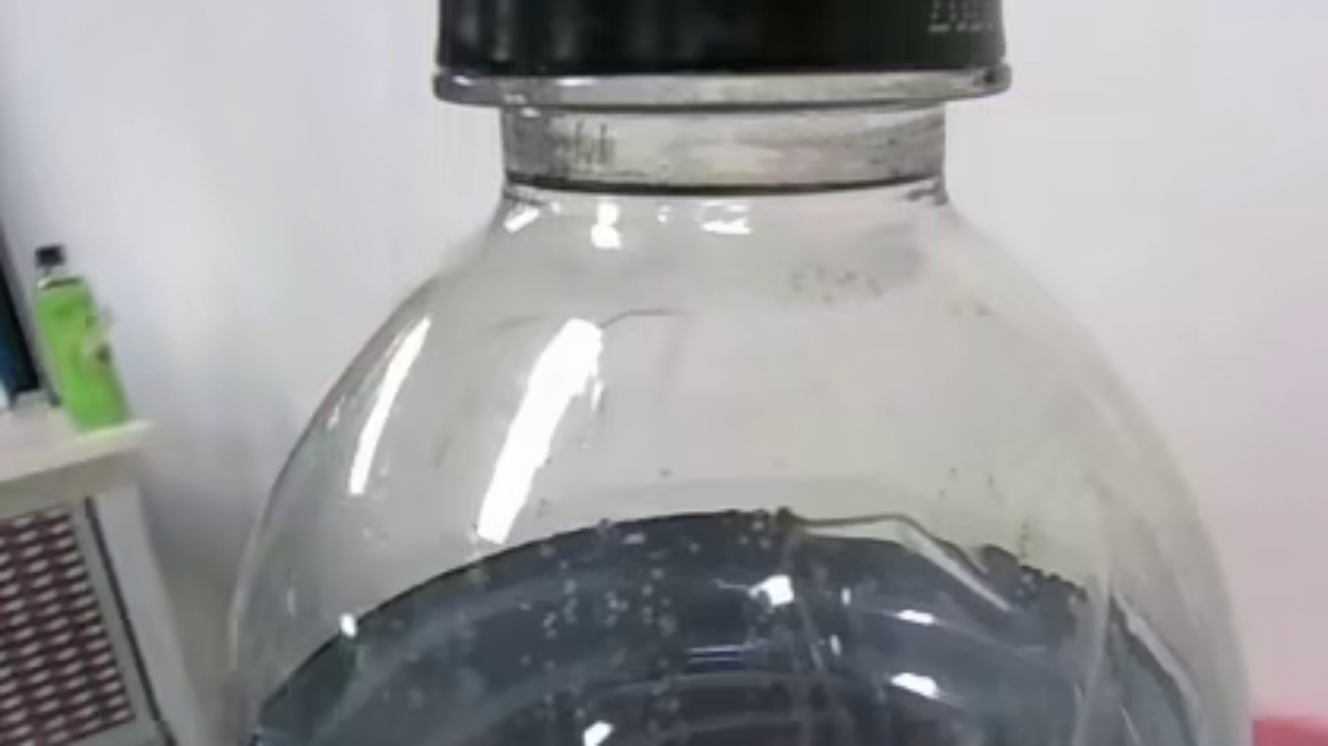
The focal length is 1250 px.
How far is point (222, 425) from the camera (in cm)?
162.3
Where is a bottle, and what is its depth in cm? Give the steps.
Pixel: (71, 333)
Opposite edges: (45, 249), (99, 428)
Apparent size = √((99 - 45)² + (428 - 249)²) = 187 px
True size ≈ 20.0 cm
Distance = focal length × true size / apparent size = 1250 × 20.0 / 187 = 133.7 cm
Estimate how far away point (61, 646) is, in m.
2.989
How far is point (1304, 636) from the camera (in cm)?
41.9
